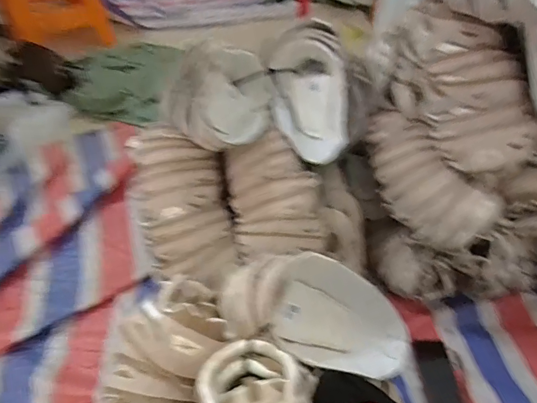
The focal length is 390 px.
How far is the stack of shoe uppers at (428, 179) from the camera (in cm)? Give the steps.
Edges: (372, 118), (491, 228)
Real span ≈ 32.3 cm
Span in pixels = sqrt((491 - 372)^2 + (228 - 118)^2) = 162 px
Distance = focal length * real span / span in pixels = 390 * 32.3 / 162 = 77.8 cm
